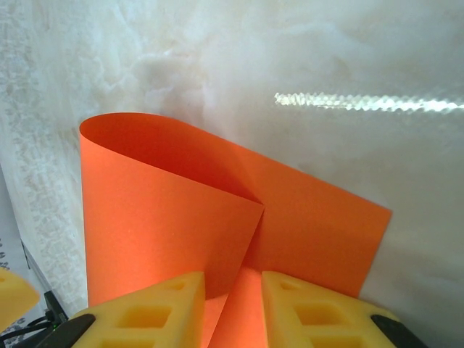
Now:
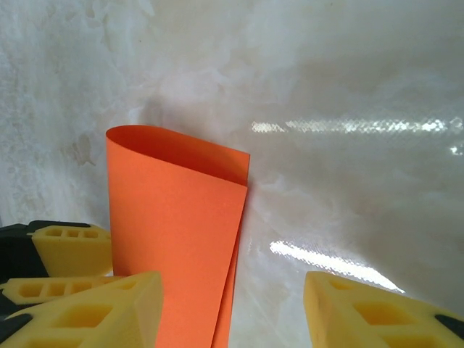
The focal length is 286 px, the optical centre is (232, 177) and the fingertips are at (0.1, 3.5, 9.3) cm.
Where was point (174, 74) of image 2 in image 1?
[235, 30]
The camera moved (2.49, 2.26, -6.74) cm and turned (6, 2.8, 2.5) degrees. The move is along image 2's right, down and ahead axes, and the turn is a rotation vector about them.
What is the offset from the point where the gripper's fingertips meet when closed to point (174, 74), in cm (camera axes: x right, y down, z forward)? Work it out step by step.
In image 1: (235, 30)
Lens distortion: small
Without the rotation = (235, 30) rotated by (-6, -2.8, -2.5) degrees = (216, 66)
Parallax in x = 216 - 174 = 42 px
Pixels from centre = 216 - 232 = -16 px
Depth = (focal length * move right - pixels from centre * move ahead) / parallax = (286 * 2.49 - (-16) * (-6.74)) / 42 = (712.14 - 107.84) / 42 = 604.3 / 42 = 14.4 cm
Right of the camera = (x - centre x) * depth / focal length = (174 - 232) * 14.4 / 286 = -2.9 cm
Down from the camera = (y - centre y) * depth / focal length = (74 - 177) * 14.4 / 286 = -5.2 cm
From the fingertips = (right, down, depth) - fingertips = (-2.9, -5.2, 14.4) - (0.1, 3.5, 9.3) = (-3.0, -8.7, 5.1) cm
Would closing now pinch that exact spot? no
